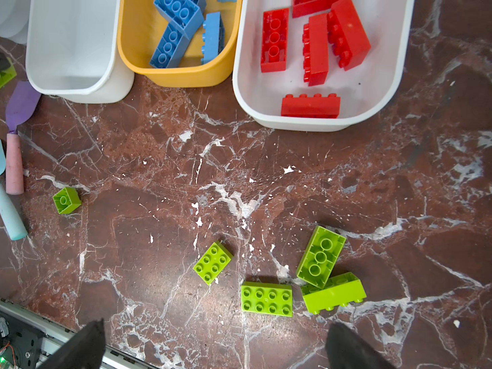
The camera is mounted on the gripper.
To look directly at the yellow tub at (x=141, y=24), should a person sharing the camera's viewpoint turn right or left?
left
From the camera's view, does the green lego at (x=264, y=298) add to the count of things on the gripper's left side?
no
